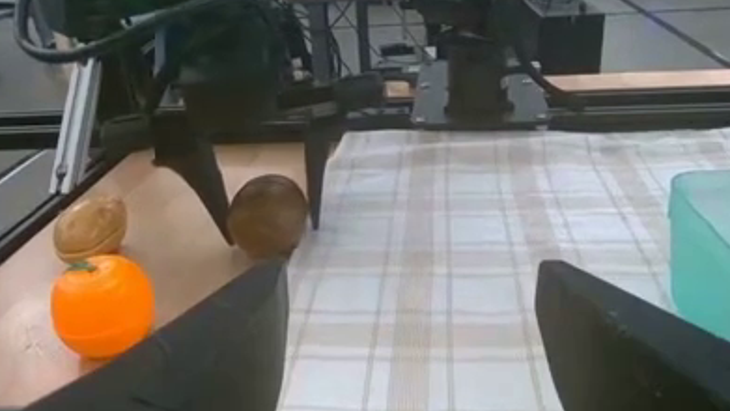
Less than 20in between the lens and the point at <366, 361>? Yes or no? yes
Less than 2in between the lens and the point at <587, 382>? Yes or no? no
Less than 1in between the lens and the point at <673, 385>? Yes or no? no
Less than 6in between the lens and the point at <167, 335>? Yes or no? yes
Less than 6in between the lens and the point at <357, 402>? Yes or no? no
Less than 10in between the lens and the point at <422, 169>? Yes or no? no
